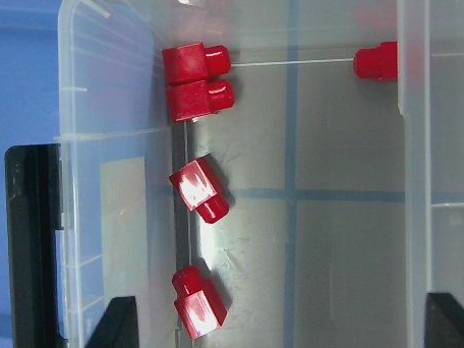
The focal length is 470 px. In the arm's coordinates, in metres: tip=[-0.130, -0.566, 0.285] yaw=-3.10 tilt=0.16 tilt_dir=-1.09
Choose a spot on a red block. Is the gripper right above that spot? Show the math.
Red block: pixel (201, 310)
Spot straight below the gripper: (278, 205)
Gap right in the image: about -0.069 m
Gap up in the image: about -0.088 m
Image right, in the arm's axes = (cos(yaw), sin(yaw)) = (cos(-3.10), sin(-3.10)) = (-0.999, -0.042)
Image up, in the arm's axes = (-sin(yaw), cos(yaw)) = (0.042, -0.999)
Move = gap right * image right + gap up * image up = -0.069 * (-0.999, -0.042) + (-0.088) * (0.042, -0.999) = (0.065, 0.091) m
New position = tip + move = (-0.130, -0.566) + (0.065, 0.091) = (-0.065, -0.475) m
Distance to move = sqrt(0.065^2 + 0.091^2) = 0.112 m
Lined up (within 0.02 m)? 0.112 >= 0.02, so no
